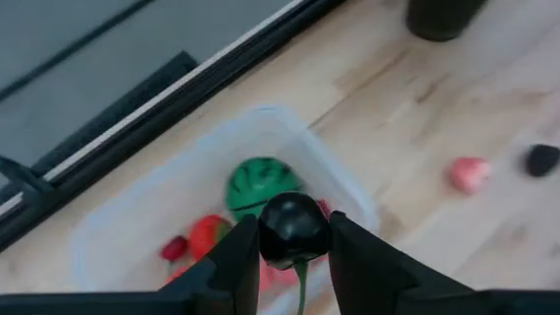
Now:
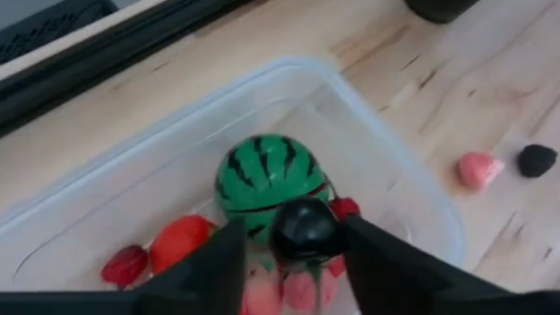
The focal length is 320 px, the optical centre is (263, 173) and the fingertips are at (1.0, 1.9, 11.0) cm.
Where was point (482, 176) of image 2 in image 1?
[468, 179]
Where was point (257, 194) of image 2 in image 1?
[241, 198]
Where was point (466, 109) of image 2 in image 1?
[468, 117]
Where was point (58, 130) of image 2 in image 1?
[136, 166]
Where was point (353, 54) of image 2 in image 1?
[353, 84]
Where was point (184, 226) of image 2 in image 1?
[207, 222]
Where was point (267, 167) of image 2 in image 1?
[249, 180]
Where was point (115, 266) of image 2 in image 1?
[166, 248]
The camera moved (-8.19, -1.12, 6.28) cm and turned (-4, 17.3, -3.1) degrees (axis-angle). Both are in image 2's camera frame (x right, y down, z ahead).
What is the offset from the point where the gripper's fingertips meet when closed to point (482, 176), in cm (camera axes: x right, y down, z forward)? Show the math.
Same point in image 1: (468, 179)
Lens distortion: small
Corrected for the turn = (468, 179) rotated by (4, -17.3, 3.1) degrees = (351, 164)
Disparity in x = 351 - 482 = -131 px
Pixels from centre = 351 - 263 = 88 px
Depth = (focal length × move right - pixels from centre × move ahead) / disparity = (320 × (-8.19) - 88 × 6.28) / (-131) = (-2620.8 - 552.64) / (-131) = -3173.44 / (-131) = 24.2 cm
Right of the camera ≈ 16.8 cm
Down from the camera ≈ 0.3 cm
From the fingertips = (right, down, depth) - fingertips = (16.8, 0.3, 24.2) - (1.0, 1.9, 11.0) = (15.8, -1.6, 13.2) cm
Is that point where the fingertips would close? no
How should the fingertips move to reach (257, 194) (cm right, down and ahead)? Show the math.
Same point in image 1: (241, 198)
Lens distortion: small
Corrected for the turn = (241, 198) rotated by (4, -17.3, 3.1) degrees = (138, 172)
Disparity in x = 138 - 257 = -119 px
Pixels from centre = 138 - 263 = -125 px
Depth = (focal length × move right - pixels from centre × move ahead) / disparity = (320 × (-8.19) - (-125) × 6.28) / (-119) = (-2620.8 - (-785)) / (-119) = -1835.8 / (-119) = 15.4 cm
Right of the camera = (x - centre x) × depth / focal length = (257 - 263) × 15.4 / 320 = -0.3 cm
Down from the camera = (y - centre y) × depth / focal length = (194 - 173) × 15.4 / 320 = 1.0 cm
From the fingertips = (right, down, depth) - fingertips = (-0.3, 1.0, 15.4) - (1.0, 1.9, 11.0) = (-1.3, -0.9, 4.4) cm
Is that point where the fingertips would close? no
